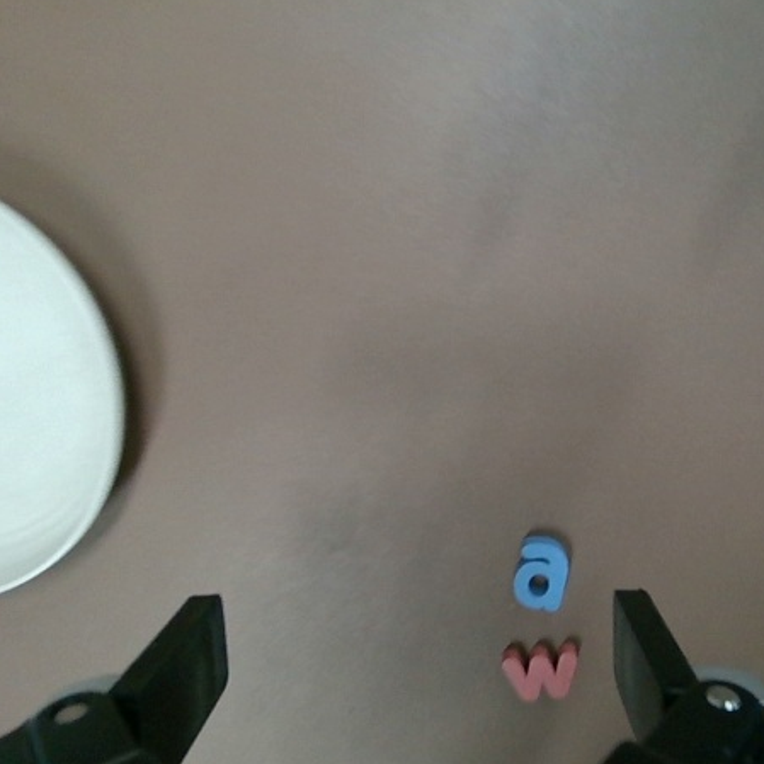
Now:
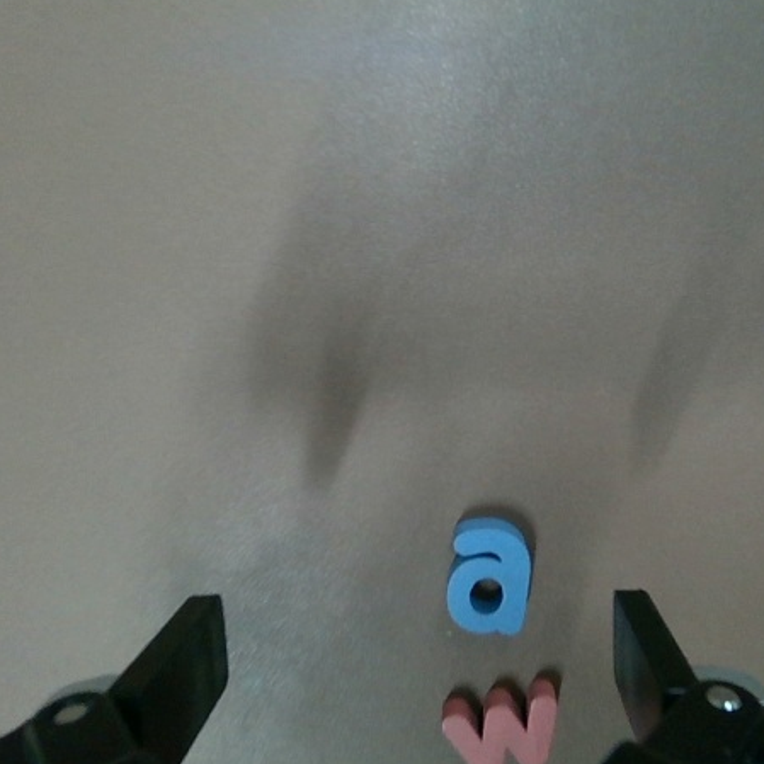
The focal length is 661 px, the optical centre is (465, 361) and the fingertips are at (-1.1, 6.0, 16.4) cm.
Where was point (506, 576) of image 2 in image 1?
[552, 574]
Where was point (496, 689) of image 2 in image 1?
[538, 645]
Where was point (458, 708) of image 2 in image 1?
[513, 655]
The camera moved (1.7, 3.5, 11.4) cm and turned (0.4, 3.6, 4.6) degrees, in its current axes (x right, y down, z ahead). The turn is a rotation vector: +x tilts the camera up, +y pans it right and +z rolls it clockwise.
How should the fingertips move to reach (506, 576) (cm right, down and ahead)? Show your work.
In image 1: (552, 574)
Lens distortion: small
Corrected for the turn = (552, 574) rotated by (-0.4, -3.6, -4.6) degrees = (527, 572)
Parallax in x = 527 - 506 = 21 px
Pixels from centre = 527 - 465 = 62 px
Depth = (focal length · move right - pixels from centre · move ahead) / parallax = (661 · 1.7 - 62 · 11.4) / 21 = (1123.7 - 706.8) / 21 = 416.9 / 21 = 19.9 cm
Right of the camera = (x - centre x) · depth / focal length = (506 - 465) · 19.9 / 661 = 1.2 cm
Down from the camera = (y - centre y) · depth / focal length = (576 - 361) · 19.9 / 661 = 6.5 cm
From the fingertips = (right, down, depth) - fingertips = (1.2, 6.5, 19.9) - (-1.1, 6.0, 16.4) = (2.3, 0.5, 3.5) cm
Between the fingers? no
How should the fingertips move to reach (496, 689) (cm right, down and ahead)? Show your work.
In image 1: (538, 645)
Lens distortion: small
Corrected for the turn = (538, 645) rotated by (-0.4, -3.6, -4.6) degrees = (519, 644)
Parallax in y = 644 - 689 = -45 px
Pixels from centre = 644 - 361 = 283 px
Depth = (focal length · move down - pixels from centre · move ahead) / parallax = (661 · 3.5 - 283 · 11.4) / (-45) = (2313.5 - 3226.2) / (-45) = -912.7 / (-45) = 20.3 cm
Right of the camera = (x - centre x) · depth / focal length = (496 - 465) · 20.3 / 661 = 1.0 cm
Down from the camera = (y - centre y) · depth / focal length = (689 - 361) · 20.3 / 661 = 10.1 cm
From the fingertips = (right, down, depth) - fingertips = (1.0, 10.1, 20.3) - (-1.1, 6.0, 16.4) = (2.1, 4.1, 3.9) cm
Between the fingers? no
